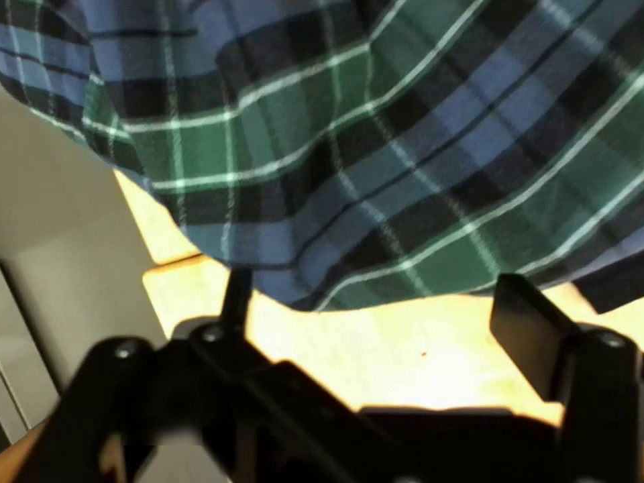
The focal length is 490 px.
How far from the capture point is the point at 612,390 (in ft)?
0.317

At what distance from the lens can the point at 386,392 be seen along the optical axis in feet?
1.222

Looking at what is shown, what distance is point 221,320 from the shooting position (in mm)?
126

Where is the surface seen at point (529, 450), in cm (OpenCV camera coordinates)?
(3.6, 3.6, 8.8)

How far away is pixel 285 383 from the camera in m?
0.092

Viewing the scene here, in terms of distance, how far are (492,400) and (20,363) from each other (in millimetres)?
2445

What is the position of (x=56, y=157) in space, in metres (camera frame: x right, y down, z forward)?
(-1.064, -0.335, 1.901)

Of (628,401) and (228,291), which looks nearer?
(628,401)

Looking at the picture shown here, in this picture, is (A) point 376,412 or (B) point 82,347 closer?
(A) point 376,412

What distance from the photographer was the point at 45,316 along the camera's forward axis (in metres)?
2.273

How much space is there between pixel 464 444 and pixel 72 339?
2.516 meters

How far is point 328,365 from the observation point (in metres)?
0.386

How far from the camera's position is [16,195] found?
207.7 centimetres

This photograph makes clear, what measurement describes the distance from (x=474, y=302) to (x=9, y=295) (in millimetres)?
2476

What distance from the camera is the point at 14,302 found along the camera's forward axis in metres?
2.239

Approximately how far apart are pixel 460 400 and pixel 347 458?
0.304 m

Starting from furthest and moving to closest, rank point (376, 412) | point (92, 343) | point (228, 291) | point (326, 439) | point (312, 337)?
point (92, 343), point (312, 337), point (228, 291), point (376, 412), point (326, 439)

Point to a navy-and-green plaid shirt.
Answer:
[339,168]
